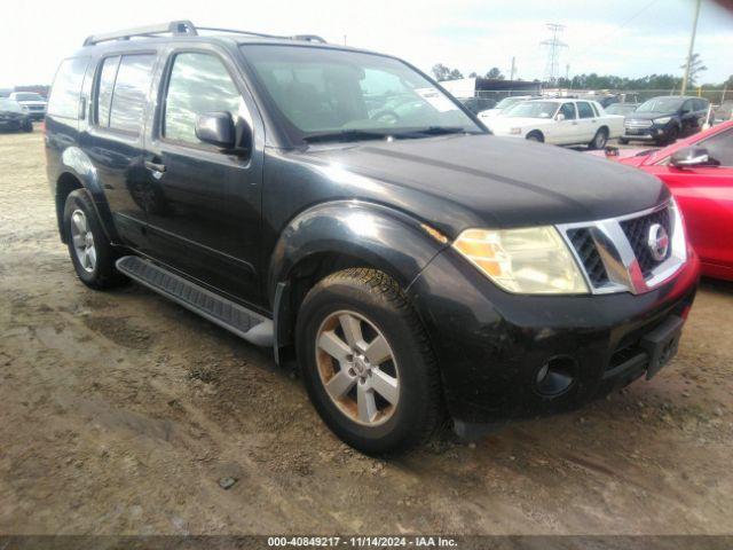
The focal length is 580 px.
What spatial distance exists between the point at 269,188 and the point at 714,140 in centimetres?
368

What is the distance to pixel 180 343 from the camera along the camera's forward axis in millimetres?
3711

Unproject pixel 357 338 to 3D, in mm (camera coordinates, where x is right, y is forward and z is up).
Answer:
(-36, 2434, -268)

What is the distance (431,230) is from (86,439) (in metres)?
1.86

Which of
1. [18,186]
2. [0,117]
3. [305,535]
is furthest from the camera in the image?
[0,117]

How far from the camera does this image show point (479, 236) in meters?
2.08

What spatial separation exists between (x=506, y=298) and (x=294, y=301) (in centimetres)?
115

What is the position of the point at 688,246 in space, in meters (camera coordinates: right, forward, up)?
(1.59, 2.84, 0.14)

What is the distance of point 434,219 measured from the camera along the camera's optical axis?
2141mm

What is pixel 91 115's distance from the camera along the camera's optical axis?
13.9 ft

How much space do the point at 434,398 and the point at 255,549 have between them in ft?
2.77

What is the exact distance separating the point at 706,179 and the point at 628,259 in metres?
2.70

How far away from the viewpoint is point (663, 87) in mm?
54500

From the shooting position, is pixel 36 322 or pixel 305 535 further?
pixel 36 322

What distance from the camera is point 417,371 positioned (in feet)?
7.20

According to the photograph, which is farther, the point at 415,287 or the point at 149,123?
the point at 149,123

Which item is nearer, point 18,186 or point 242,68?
point 242,68

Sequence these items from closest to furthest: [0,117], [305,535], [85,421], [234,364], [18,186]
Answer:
[305,535] → [85,421] → [234,364] → [18,186] → [0,117]

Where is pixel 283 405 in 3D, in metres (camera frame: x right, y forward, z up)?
(-0.43, 3.00, -0.68)

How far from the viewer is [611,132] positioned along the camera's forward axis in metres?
17.9

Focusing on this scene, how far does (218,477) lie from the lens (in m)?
2.42

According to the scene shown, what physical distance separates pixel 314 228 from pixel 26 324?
262cm

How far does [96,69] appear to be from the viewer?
167 inches
